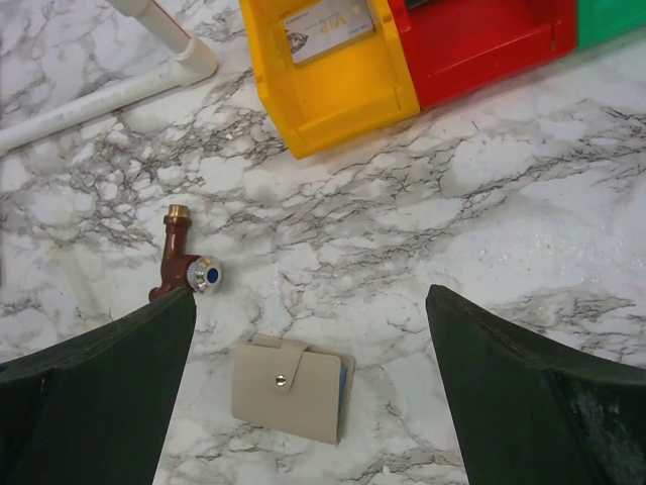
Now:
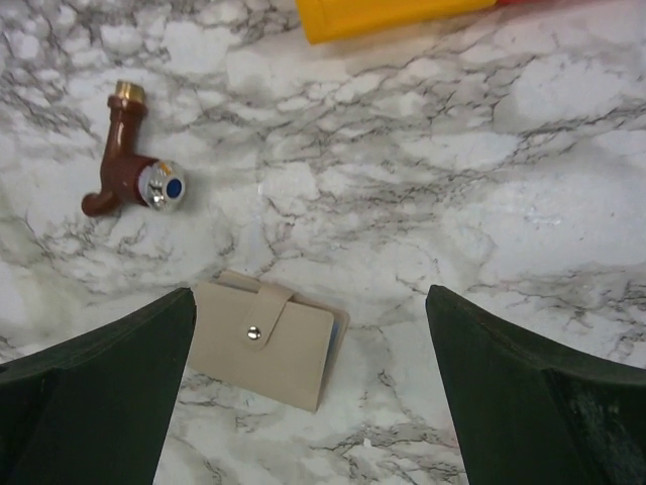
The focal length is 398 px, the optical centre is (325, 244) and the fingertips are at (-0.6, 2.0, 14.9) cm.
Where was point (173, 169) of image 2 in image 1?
[211, 261]
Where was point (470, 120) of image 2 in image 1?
[424, 192]
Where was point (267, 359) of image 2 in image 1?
[293, 401]
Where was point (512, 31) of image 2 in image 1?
[442, 125]
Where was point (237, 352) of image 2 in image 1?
[269, 398]
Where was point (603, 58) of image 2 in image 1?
[513, 132]
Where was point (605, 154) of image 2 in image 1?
[531, 200]
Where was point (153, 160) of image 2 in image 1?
[197, 256]
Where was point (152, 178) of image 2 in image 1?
[196, 269]
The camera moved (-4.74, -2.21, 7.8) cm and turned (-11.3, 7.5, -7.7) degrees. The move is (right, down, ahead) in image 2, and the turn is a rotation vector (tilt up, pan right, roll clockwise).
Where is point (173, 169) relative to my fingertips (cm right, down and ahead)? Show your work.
In image 1: (211, 261)
Lens distortion: small
Corrected for the turn = (211, 261) rotated by (11.3, -7.5, 7.7) degrees = (154, 161)
Disparity in x = 154 - 173 = -19 px
Pixels from centre = 154 - 325 = -171 px
Depth = (focal length × move right - pixels from centre × move ahead) / disparity = (398 × (-4.74) - (-171) × 7.8) / (-19) = (-1886.52 - (-1333.8)) / (-19) = -552.72 / (-19) = 29.1 cm
Right of the camera = (x - centre x) × depth / focal length = (173 - 325) × 29.1 / 398 = -11.1 cm
Down from the camera = (y - centre y) × depth / focal length = (169 - 244) × 29.1 / 398 = -5.5 cm
Offset = (right, down, depth) - fingertips = (-11.1, -5.5, 29.1) - (-0.6, 2.0, 14.9) = (-10.5, -7.5, 14.2) cm
Between the fingers? no
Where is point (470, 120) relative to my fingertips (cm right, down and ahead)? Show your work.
In image 1: (424, 192)
Lens distortion: small
Corrected for the turn = (424, 192) rotated by (11.3, -7.5, 7.7) degrees = (385, 122)
Disparity in x = 385 - 470 = -85 px
Pixels from centre = 385 - 325 = 60 px
Depth = (focal length × move right - pixels from centre × move ahead) / disparity = (398 × (-4.74) - 60 × 7.8) / (-85) = (-1886.52 - 468) / (-85) = -2354.52 / (-85) = 27.7 cm
Right of the camera = (x - centre x) × depth / focal length = (470 - 325) × 27.7 / 398 = 10.1 cm
Down from the camera = (y - centre y) × depth / focal length = (120 - 244) × 27.7 / 398 = -8.6 cm
Offset = (right, down, depth) - fingertips = (10.1, -8.6, 27.7) - (-0.6, 2.0, 14.9) = (10.7, -10.6, 12.8) cm
Between the fingers? no
